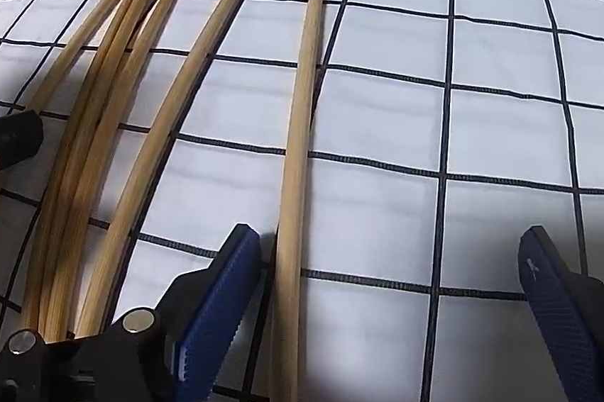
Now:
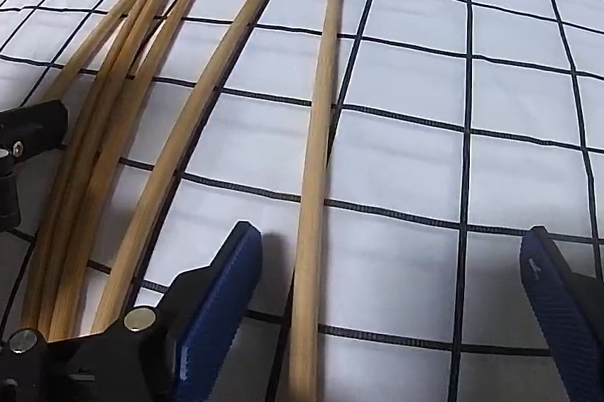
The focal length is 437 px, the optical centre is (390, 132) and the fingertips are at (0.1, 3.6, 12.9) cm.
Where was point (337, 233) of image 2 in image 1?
[320, 182]
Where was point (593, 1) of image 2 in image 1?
out of view
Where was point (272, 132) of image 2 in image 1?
[260, 93]
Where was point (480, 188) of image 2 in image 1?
[460, 139]
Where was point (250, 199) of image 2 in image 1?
[238, 155]
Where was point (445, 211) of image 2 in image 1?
[426, 161]
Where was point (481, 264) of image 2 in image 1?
[461, 211]
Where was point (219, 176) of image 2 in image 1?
[210, 134]
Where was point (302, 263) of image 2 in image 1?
[286, 213]
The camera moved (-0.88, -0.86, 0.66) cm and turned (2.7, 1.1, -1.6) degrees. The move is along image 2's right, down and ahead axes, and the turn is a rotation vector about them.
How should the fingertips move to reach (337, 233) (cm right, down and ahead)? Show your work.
Match in image 1: (320, 182)
Lens distortion: small
With the camera's turn undone = (320, 182) rotated by (-2.7, -1.1, 1.6) degrees = (309, 201)
Shift in y = 201 - 233 = -32 px
Pixels from centre = 201 - 132 = 69 px
Depth = (focal length * move down - pixels from centre * move ahead) / shift = (437 * (-0.86) - 69 * 0.66) / (-32) = (-375.82 - 45.54) / (-32) = -421.36 / (-32) = 13.2 cm
Right of the camera = (x - centre x) * depth / focal length = (337 - 390) * 13.2 / 437 = -1.6 cm
Down from the camera = (y - centre y) * depth / focal length = (233 - 132) * 13.2 / 437 = 3.1 cm
From the fingertips = (right, down, depth) - fingertips = (-1.6, 3.1, 13.2) - (0.1, 3.6, 12.9) = (-1.7, -0.5, 0.3) cm
Between the fingers? yes
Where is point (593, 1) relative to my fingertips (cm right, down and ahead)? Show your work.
Match in image 1: out of view, so can't triangulate
Depth by eye ≈ 22.3 cm
Right of the camera ≈ 11.6 cm
Down from the camera ≈ -7.5 cm
From the fingertips = (right, down, depth) - fingertips = (11.6, -7.5, 22.3) - (0.1, 3.6, 12.9) = (11.5, -11.1, 9.4) cm
Between the fingers? no
